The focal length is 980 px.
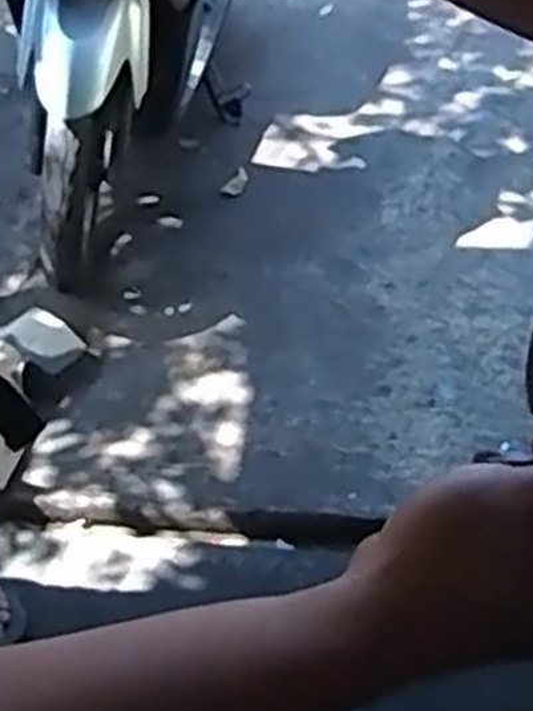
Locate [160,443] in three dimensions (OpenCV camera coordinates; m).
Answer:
(-0.201, 0.166, 1.855)

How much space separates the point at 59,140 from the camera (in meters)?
1.867

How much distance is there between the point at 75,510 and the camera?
1.775 metres

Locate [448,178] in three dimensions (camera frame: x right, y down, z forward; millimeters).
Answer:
(432, -412, 2456)

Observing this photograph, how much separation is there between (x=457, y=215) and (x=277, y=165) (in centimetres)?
48.8

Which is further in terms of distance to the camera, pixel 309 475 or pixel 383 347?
pixel 383 347

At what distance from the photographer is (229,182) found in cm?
251.0

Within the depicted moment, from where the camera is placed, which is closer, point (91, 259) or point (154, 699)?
point (154, 699)

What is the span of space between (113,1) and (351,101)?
1006 mm

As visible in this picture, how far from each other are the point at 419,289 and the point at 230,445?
0.584m

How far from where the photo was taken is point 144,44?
6.456 ft

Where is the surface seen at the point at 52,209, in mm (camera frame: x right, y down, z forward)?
(-400, -267, 1887)

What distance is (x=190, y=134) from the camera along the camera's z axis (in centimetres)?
264.8

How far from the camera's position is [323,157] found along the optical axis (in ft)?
8.438

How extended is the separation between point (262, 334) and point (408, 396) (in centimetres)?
34.8

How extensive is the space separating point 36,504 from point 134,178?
0.977 m

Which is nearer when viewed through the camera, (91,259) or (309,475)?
(309,475)

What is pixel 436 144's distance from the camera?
2551 millimetres

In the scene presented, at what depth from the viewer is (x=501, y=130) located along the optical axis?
2580 millimetres

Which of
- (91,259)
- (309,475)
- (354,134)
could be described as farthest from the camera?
(354,134)

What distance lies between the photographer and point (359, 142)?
2574 millimetres

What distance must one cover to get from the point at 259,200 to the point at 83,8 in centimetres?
68.7

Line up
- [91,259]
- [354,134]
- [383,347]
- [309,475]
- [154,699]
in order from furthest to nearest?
[354,134] → [91,259] → [383,347] → [309,475] → [154,699]
